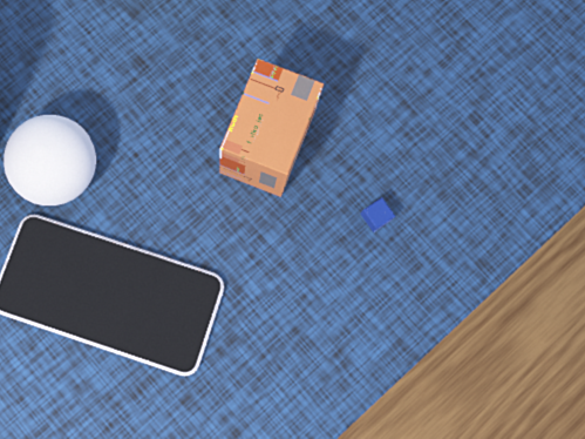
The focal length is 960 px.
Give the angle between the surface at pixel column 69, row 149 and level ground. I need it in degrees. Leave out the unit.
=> 34
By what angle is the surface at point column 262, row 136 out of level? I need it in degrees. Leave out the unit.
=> 0
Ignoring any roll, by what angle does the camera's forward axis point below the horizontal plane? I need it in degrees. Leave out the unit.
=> 78
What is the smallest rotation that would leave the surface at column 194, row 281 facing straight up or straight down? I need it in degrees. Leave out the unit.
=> 0
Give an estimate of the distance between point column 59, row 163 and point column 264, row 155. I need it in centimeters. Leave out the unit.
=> 14.4
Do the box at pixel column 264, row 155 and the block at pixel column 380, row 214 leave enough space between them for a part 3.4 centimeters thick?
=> yes
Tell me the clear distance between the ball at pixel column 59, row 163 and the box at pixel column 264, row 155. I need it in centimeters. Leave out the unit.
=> 9.1
